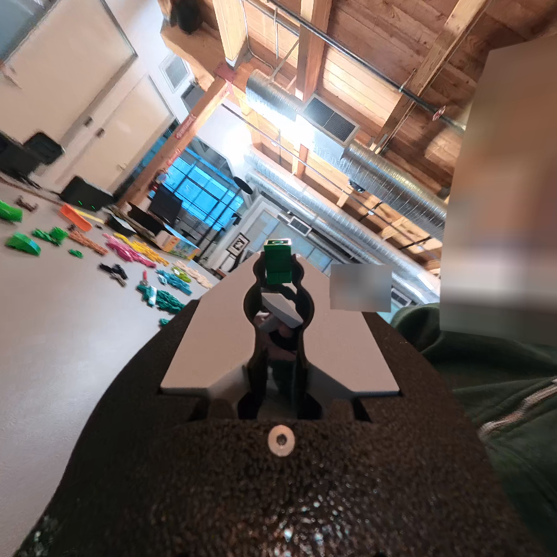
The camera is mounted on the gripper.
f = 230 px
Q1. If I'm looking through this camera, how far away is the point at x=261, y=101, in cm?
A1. around 297.3cm

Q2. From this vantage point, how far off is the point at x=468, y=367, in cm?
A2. around 27.3cm

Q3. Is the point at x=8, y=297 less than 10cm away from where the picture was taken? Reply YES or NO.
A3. NO

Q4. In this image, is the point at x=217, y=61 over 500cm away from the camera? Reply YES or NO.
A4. NO

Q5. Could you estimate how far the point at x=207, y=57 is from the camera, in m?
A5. around 3.584m

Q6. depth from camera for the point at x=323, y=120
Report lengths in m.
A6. around 2.728m

